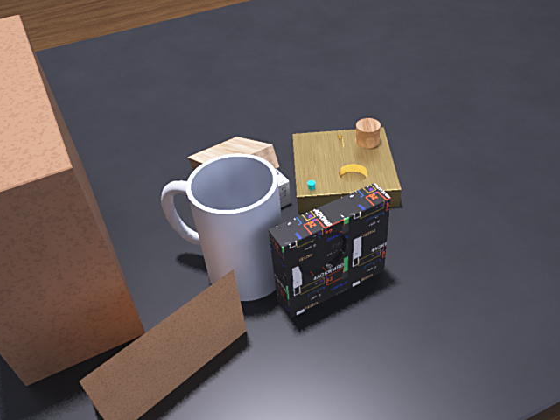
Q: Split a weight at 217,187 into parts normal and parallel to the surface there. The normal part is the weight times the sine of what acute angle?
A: 0°
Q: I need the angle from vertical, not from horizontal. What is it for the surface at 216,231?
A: 0°
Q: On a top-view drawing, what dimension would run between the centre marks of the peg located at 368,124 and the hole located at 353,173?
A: 5 cm
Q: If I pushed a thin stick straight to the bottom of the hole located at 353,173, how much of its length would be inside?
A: 1 cm
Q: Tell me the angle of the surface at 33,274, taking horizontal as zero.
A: 90°
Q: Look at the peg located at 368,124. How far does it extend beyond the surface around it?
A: 2 cm
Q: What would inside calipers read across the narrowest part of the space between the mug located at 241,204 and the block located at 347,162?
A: 5 cm
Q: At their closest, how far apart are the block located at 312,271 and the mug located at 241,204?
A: 1 cm
